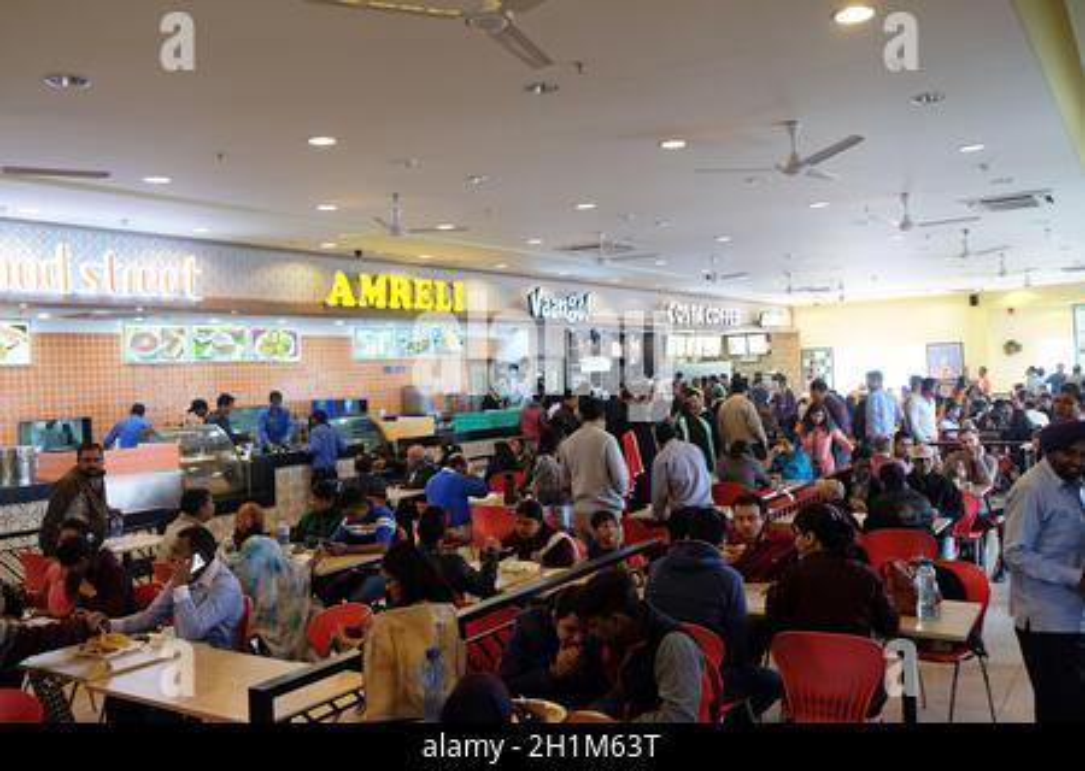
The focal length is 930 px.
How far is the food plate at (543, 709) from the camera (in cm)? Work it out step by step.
Opposite edges: (512, 709), (569, 712)
Physical size: about 16.1 cm
Size in the image = sqrt((569 - 512)^2 + (712 - 709)^2) = 57 px
Distance = focal length * physical size / size in the image = 930 * 16.1 / 57 = 262.7 cm
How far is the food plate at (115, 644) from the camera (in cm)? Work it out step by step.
Opposite edges: (78, 647), (145, 643)
Physical size: about 26.5 cm
Size in the image = sqrt((145 - 78)^2 + (647 - 643)^2) = 67 px
Distance = focal length * physical size / size in the image = 930 * 26.5 / 67 = 367.8 cm
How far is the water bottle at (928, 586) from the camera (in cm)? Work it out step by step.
Opposite edges: (924, 559), (929, 618)
Physical size: about 23.8 cm
Size in the image = sqrt((929 - 924)^2 + (618 - 559)^2) = 59 px
Distance = focal length * physical size / size in the image = 930 * 23.8 / 59 = 375.2 cm
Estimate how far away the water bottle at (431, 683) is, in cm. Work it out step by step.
Opposite edges: (431, 646), (435, 721)
Physical size: about 22.0 cm
Size in the image = sqrt((435 - 431)^2 + (721 - 646)^2) = 75 px
Distance = focal length * physical size / size in the image = 930 * 22.0 / 75 = 272.8 cm
